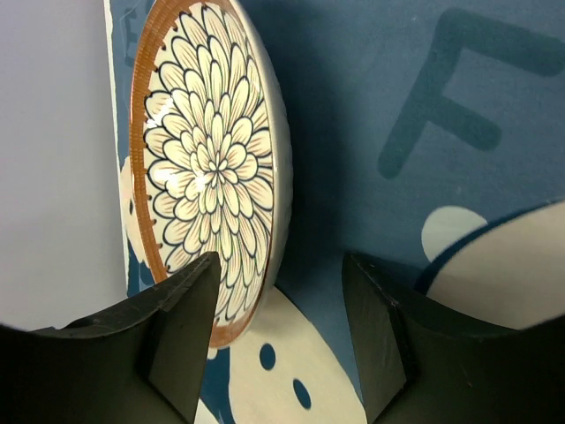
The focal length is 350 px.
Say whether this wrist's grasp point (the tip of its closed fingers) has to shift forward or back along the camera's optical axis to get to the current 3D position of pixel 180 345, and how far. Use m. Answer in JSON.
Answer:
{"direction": "back", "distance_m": 0.055}

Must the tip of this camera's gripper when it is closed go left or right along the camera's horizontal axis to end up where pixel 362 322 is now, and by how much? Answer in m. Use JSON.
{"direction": "right", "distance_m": 0.026}

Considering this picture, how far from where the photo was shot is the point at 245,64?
180 mm

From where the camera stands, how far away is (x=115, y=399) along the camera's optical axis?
2.48 inches

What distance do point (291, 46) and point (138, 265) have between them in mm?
372

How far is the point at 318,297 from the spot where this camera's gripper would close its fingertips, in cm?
3.3

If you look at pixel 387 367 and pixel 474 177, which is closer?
pixel 387 367

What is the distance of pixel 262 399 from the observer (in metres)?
0.22

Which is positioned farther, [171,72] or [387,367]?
[171,72]

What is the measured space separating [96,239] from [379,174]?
52.1 cm

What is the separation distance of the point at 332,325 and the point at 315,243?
3.9 centimetres

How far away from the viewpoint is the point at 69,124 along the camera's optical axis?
492 mm

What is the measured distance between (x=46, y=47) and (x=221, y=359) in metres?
0.47

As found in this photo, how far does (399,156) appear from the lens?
12.4 centimetres

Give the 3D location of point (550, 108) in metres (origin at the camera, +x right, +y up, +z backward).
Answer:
(0.069, 0.026, -0.087)

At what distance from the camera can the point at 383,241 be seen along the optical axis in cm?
13.3

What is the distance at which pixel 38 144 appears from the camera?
47.4cm

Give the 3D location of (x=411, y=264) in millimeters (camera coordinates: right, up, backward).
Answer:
(47, -19, -124)

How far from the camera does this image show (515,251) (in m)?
0.10

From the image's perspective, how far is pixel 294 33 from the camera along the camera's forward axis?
161mm

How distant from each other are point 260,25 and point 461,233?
5.63 inches

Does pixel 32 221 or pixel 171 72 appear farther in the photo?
pixel 32 221

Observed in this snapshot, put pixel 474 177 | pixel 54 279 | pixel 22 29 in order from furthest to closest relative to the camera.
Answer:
1. pixel 54 279
2. pixel 22 29
3. pixel 474 177

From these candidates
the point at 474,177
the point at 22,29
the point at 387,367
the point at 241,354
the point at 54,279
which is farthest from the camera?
the point at 54,279

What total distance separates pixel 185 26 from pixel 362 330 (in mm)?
196

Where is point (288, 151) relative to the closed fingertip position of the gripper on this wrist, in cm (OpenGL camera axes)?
(0.3, 4.3, 1.6)

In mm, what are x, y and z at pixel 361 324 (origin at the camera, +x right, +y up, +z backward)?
(26, -36, -110)
